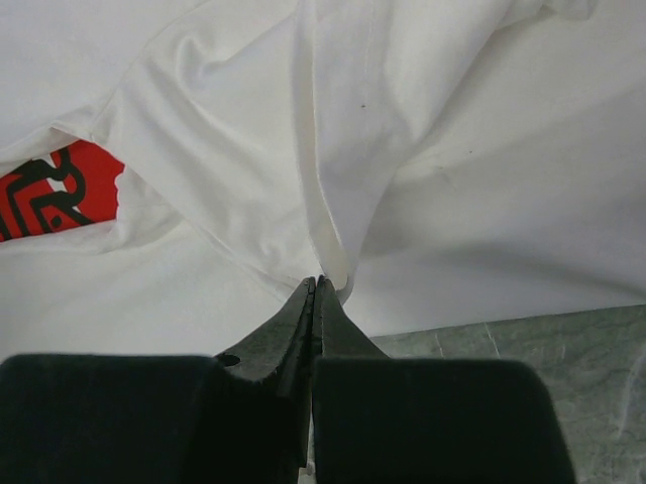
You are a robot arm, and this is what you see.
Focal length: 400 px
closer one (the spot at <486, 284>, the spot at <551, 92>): the spot at <551, 92>
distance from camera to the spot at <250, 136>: 18 cm
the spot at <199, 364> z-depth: 3 cm
